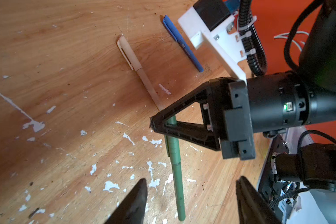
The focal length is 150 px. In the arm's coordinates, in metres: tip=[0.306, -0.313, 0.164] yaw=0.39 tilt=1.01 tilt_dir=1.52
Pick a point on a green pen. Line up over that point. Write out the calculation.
Green pen: at (176, 179)
Where the gripper would land: (127, 177)
Error right in the picture ≈ 0.048 m
Error up in the picture ≈ -0.002 m
Picture right, in the arm's axes = (cos(yaw), sin(yaw)) = (cos(0.39), sin(0.39)) = (0.925, 0.380)
Picture up, in the arm's axes = (-sin(yaw), cos(yaw)) = (-0.380, 0.925)
Move = error right × picture right + error up × picture up = 0.048 × (0.925, 0.380) + (-0.002) × (-0.380, 0.925) = (0.045, 0.016) m
Target = tip + move = (0.306, -0.313) + (0.045, 0.016) = (0.351, -0.297) m
Length of the move = √(0.045² + 0.016²) = 0.048 m
Lined up before the move (within 0.02 m)? 0.048 ≥ 0.02, so no
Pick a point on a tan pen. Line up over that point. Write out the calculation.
Tan pen: at (135, 64)
Where the gripper would land: (127, 177)
Error right in the picture ≈ -0.015 m, after correcting for the viewing angle (in raw pixels, the point is right of the landing spot)
Error up in the picture ≈ 0.161 m
Picture right, in the arm's axes = (cos(yaw), sin(yaw)) = (cos(0.39), sin(0.39)) = (0.925, 0.380)
Picture up, in the arm's axes = (-sin(yaw), cos(yaw)) = (-0.380, 0.925)
Move = error right × picture right + error up × picture up = -0.015 × (0.925, 0.380) + 0.161 × (-0.380, 0.925) = (-0.075, 0.143) m
Target = tip + move = (0.306, -0.313) + (-0.075, 0.143) = (0.231, -0.170) m
Length of the move = √((-0.075)² + 0.143²) = 0.161 m
Lined up before the move (within 0.02 m)? 0.161 ≥ 0.02, so no
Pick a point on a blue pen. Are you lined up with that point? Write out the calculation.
Blue pen: at (181, 43)
Where the gripper would land: (127, 177)
Error right in the picture ≈ 0.074 m
Error up in the picture ≈ 0.248 m
Picture right, in the arm's axes = (cos(yaw), sin(yaw)) = (cos(0.39), sin(0.39)) = (0.925, 0.380)
Picture up, in the arm's axes = (-sin(yaw), cos(yaw)) = (-0.380, 0.925)
Move = error right × picture right + error up × picture up = 0.074 × (0.925, 0.380) + 0.248 × (-0.380, 0.925) = (-0.026, 0.258) m
Target = tip + move = (0.306, -0.313) + (-0.026, 0.258) = (0.280, -0.055) m
Length of the move = √((-0.026)² + 0.258²) = 0.259 m
Lined up (within 0.02 m)? 0.259 ≥ 0.02, so no
